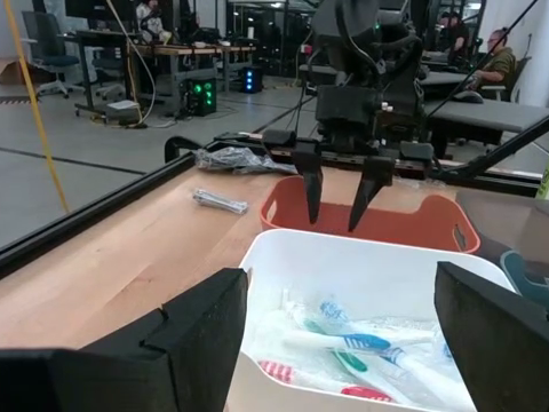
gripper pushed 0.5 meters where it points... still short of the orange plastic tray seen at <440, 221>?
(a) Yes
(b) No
b
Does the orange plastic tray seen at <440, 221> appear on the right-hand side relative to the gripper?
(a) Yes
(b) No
a
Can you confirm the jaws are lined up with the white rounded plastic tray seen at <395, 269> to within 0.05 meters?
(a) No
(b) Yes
a
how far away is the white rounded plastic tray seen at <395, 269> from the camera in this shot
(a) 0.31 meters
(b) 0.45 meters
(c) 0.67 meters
a
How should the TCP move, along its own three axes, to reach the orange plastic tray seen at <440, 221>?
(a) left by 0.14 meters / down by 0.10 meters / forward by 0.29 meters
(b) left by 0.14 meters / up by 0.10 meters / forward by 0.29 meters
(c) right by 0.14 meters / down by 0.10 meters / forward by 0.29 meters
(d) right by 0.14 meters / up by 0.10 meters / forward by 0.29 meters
c
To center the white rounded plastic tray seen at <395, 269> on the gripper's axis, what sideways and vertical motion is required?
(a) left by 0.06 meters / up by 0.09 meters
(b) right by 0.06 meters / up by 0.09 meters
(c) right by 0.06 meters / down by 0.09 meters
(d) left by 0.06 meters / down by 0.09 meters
c
